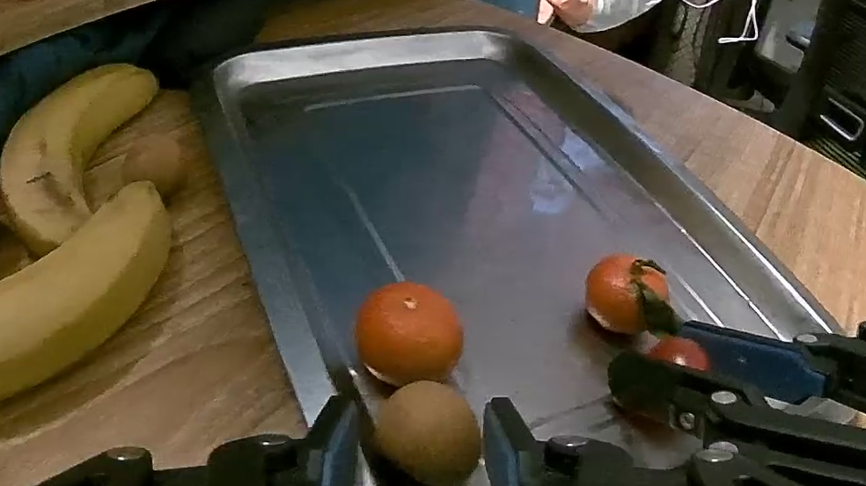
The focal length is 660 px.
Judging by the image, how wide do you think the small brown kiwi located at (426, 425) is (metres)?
roughly 0.030 m

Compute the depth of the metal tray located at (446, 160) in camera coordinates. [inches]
roughly 11.9 in

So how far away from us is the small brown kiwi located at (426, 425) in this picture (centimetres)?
roughly 16.5 cm

